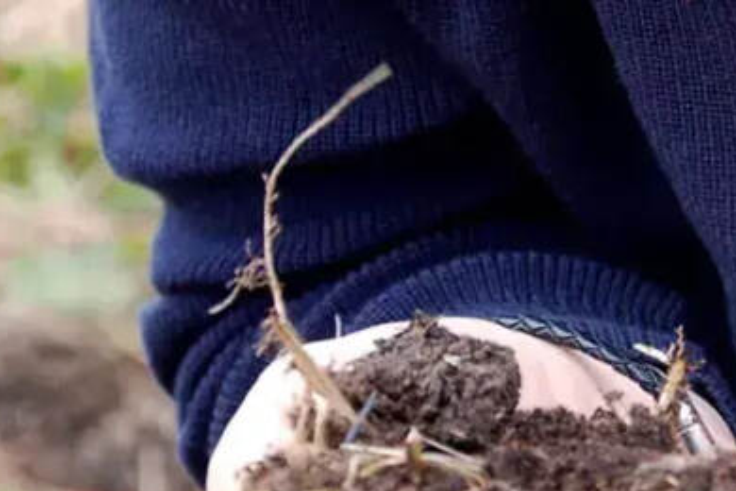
The camera is separated from the root fragment seen at x=272, y=282 by 27.7 inches.
